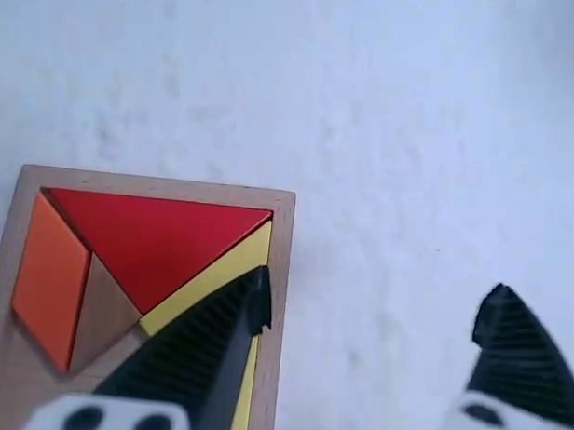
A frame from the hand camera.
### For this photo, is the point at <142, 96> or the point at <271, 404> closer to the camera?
The closer one is the point at <271, 404>.

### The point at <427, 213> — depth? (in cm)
I'd estimate 20 cm.

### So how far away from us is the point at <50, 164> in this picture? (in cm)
I'd estimate 19 cm.

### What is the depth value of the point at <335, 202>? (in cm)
That's 19 cm.

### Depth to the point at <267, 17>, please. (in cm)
Maybe 22 cm.

